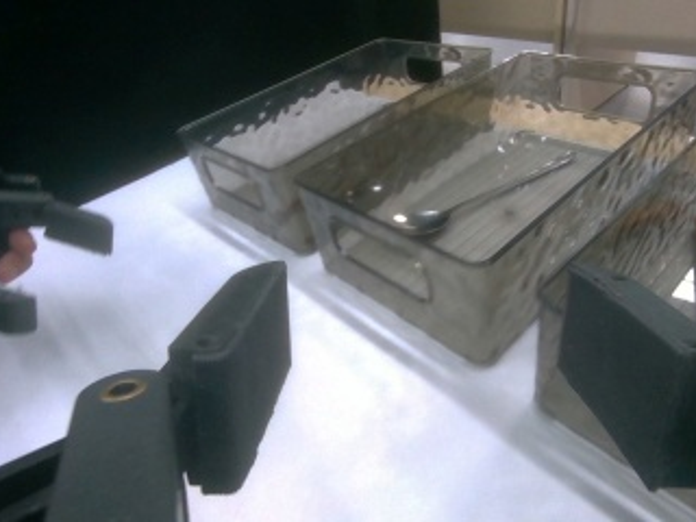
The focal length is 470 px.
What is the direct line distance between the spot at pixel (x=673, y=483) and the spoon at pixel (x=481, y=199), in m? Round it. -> About 0.33 metres.
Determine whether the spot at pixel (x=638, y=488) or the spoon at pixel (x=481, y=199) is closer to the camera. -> the spot at pixel (x=638, y=488)
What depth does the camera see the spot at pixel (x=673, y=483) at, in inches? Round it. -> I'd estimate 3 inches.
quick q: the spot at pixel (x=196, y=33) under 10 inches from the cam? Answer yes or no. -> No.
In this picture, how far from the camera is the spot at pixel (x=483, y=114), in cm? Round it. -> I'd estimate 41 centimetres.
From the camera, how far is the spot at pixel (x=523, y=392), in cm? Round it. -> Estimated at 24 centimetres.
